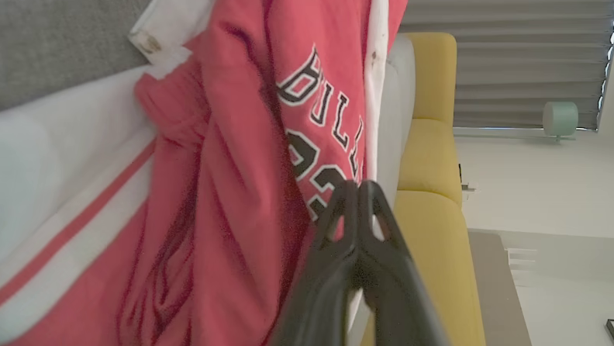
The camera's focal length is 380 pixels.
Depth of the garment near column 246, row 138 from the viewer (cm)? 11
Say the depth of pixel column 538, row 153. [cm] 281
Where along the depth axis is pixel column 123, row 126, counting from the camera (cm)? 13
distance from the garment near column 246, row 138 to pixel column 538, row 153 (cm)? 328
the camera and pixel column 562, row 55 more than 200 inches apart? No
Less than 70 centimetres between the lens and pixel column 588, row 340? No
